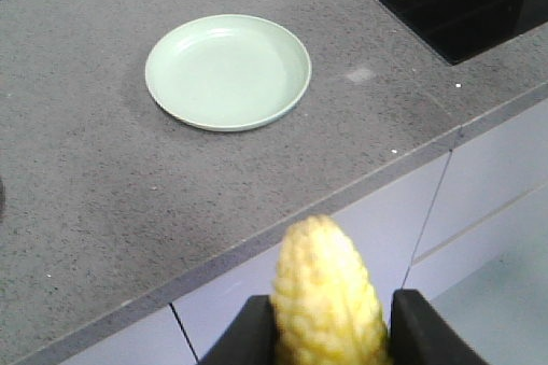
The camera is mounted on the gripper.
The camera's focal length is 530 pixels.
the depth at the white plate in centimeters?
roughly 65.9 cm
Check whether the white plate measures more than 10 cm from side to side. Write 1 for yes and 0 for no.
1
